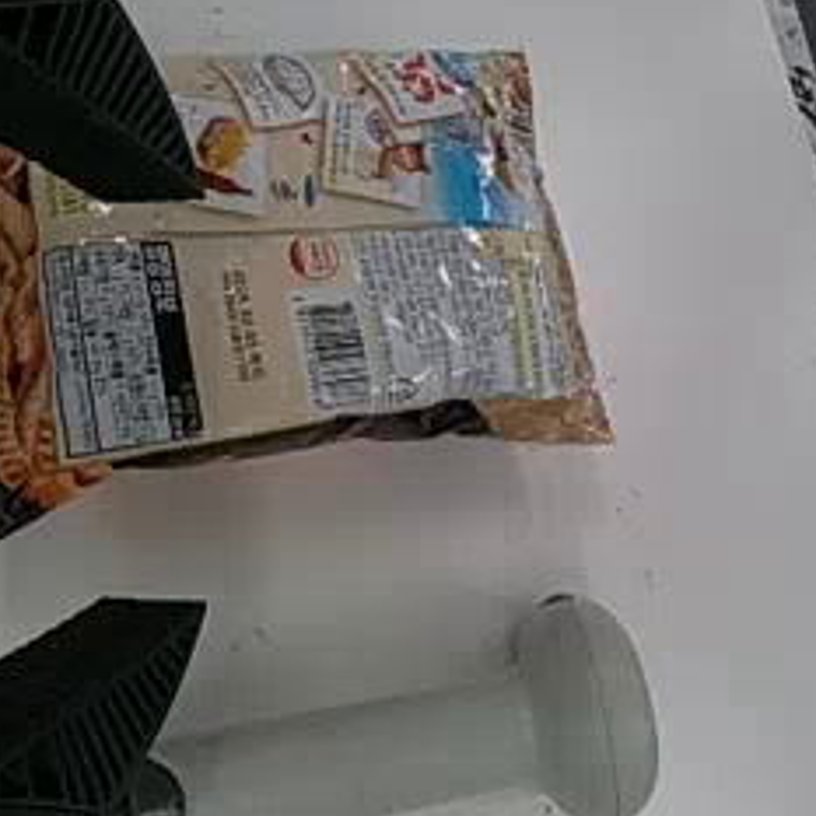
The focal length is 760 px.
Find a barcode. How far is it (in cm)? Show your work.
Position in the image: (341, 383)
Opposite edges: (323, 292), (344, 406)
Size in pixels = sqrt((344 - 323)^2 + (406 - 292)^2) = 116 px
Real size: about 3.6 cm
Depth = focal length * real size / size in pixels = 760 * 3.6 / 116 = 23.6 cm
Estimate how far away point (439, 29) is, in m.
0.380
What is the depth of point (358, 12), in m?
0.358
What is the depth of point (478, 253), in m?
0.266
